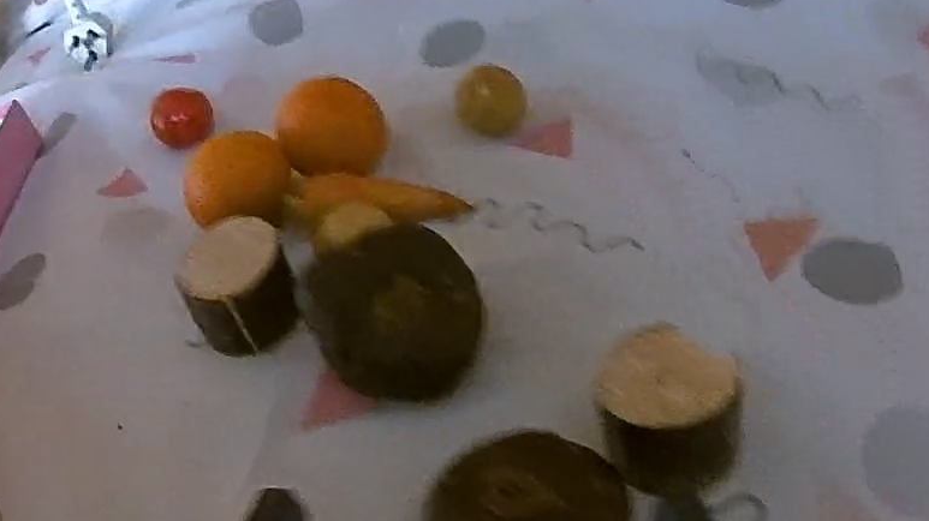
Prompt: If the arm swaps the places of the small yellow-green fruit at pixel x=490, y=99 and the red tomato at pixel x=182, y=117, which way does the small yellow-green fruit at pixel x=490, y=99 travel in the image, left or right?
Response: left

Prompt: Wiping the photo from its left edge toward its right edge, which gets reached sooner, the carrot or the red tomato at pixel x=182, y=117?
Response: the red tomato

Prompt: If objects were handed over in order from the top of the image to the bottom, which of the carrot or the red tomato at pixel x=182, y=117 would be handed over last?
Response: the carrot

